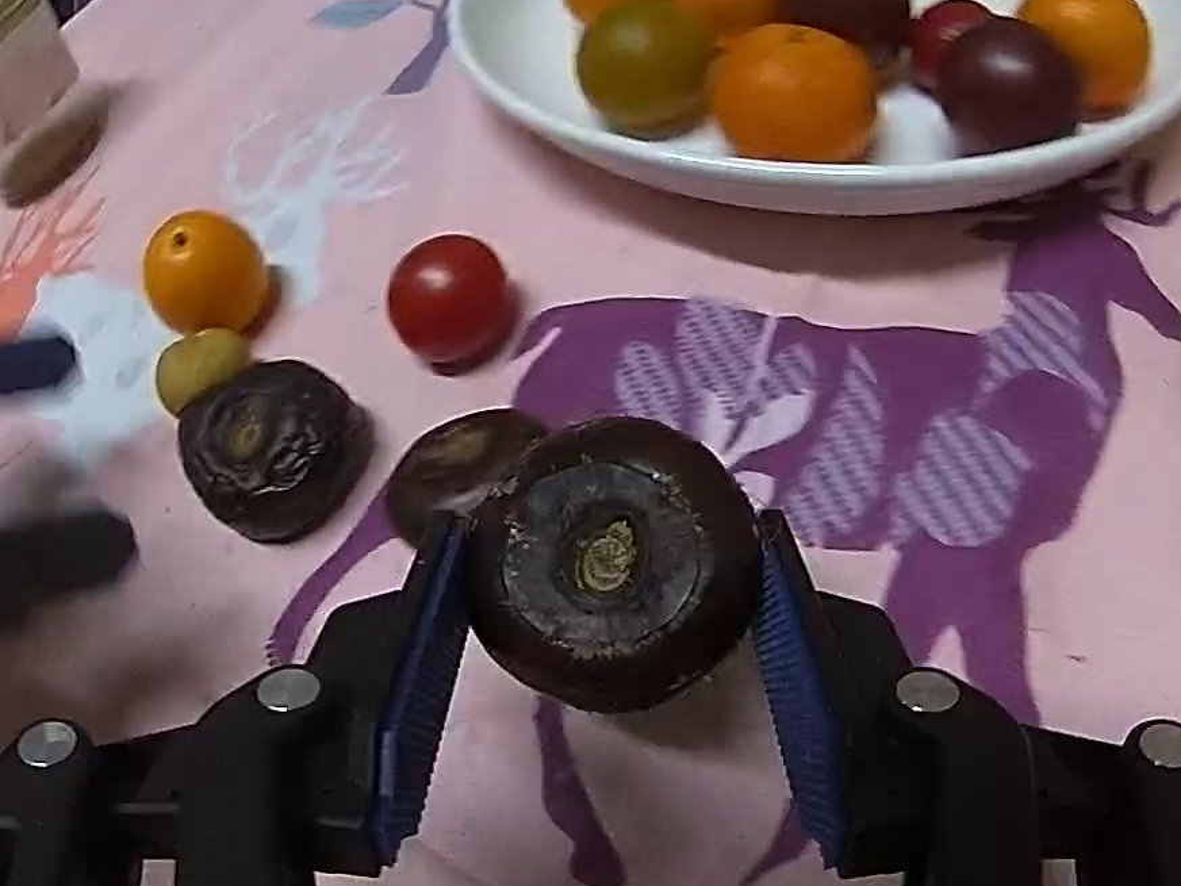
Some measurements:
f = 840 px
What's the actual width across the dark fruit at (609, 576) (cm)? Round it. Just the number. 4
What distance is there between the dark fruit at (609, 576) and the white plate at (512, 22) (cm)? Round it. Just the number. 22
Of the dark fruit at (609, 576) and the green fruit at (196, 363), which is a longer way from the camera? green fruit
